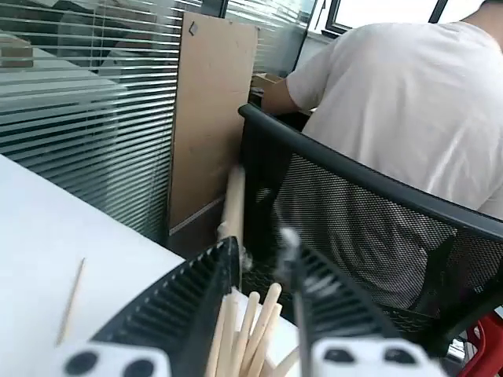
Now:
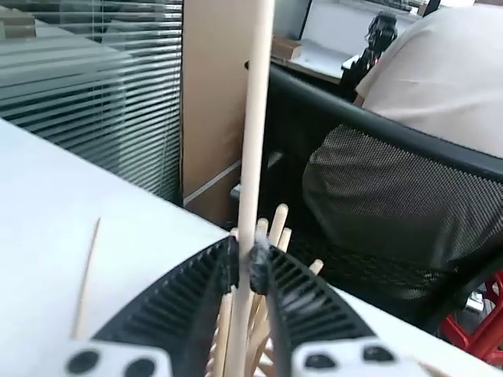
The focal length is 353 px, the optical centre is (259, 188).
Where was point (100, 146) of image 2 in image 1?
[90, 175]
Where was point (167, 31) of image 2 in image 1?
[163, 66]
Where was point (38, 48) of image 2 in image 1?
[34, 79]
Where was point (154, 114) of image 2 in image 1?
[145, 144]
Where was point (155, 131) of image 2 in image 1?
[145, 161]
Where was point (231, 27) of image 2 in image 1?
[225, 65]
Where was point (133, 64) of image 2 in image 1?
[127, 97]
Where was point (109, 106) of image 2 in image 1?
[101, 136]
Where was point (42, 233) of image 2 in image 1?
[26, 272]
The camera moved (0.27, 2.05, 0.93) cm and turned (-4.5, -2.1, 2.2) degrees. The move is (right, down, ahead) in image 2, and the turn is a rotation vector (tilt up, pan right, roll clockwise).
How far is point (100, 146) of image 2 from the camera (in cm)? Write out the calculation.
In image 1: (90, 175)
Lens distortion: small
With the camera's turn undone = (90, 175) rotated by (4.5, 2.1, -2.2) degrees = (104, 154)
Parallax in y = 154 - 146 = 8 px, too small to triangulate
Depth ≈ 103.5 cm
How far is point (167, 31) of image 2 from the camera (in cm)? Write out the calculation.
In image 1: (163, 66)
Lens distortion: small
With the camera's turn undone = (163, 66) rotated by (4.5, 2.1, -2.2) degrees = (169, 39)
Parallax in y = 39 - 31 = 8 px, too small to triangulate
Depth ≈ 108.3 cm
